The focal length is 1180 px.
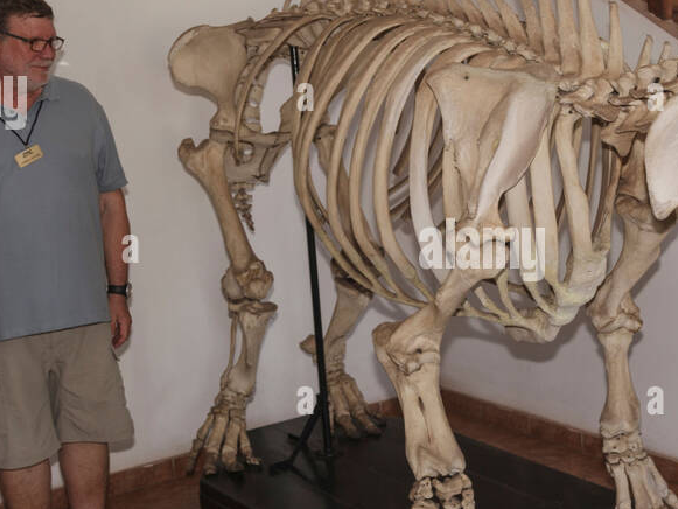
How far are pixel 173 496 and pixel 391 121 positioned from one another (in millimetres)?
2685

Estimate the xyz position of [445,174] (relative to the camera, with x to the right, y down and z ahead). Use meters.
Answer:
(0.32, -0.24, 3.58)

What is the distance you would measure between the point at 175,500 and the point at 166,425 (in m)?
0.44

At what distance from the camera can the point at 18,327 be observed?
14.7ft

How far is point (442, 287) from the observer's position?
11.9 feet

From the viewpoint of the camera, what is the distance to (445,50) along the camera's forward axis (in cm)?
390

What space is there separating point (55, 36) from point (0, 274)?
93 centimetres

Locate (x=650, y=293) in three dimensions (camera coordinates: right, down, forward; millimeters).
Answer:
(1439, 179, 5355)

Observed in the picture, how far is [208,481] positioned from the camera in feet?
16.8

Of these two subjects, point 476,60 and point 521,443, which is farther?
point 521,443

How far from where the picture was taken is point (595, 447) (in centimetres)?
590

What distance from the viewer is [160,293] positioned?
5942 millimetres

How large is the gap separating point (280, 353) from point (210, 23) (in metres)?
1.72

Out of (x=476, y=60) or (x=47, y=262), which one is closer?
(x=476, y=60)

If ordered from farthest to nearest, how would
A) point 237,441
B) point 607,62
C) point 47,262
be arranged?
point 237,441
point 47,262
point 607,62

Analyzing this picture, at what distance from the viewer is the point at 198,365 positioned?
610 centimetres

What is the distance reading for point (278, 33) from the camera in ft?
16.6

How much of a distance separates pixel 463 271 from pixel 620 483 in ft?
3.32

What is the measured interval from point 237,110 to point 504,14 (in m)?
1.75

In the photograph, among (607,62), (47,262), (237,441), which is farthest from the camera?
(237,441)

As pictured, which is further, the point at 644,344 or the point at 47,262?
the point at 644,344

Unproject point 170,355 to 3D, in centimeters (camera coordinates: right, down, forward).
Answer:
(-83, 50, 601)

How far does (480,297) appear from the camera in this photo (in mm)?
3731
